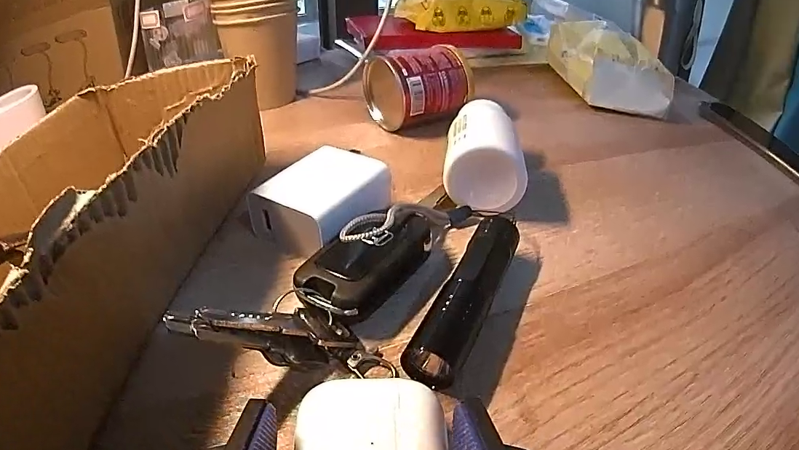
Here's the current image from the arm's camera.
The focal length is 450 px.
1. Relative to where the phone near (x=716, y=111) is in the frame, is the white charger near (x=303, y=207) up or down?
down
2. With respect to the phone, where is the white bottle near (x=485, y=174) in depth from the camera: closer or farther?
closer
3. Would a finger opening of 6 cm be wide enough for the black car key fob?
yes
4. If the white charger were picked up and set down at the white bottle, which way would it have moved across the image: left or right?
right
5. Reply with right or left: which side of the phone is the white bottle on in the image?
left
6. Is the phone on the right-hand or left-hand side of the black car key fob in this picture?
right
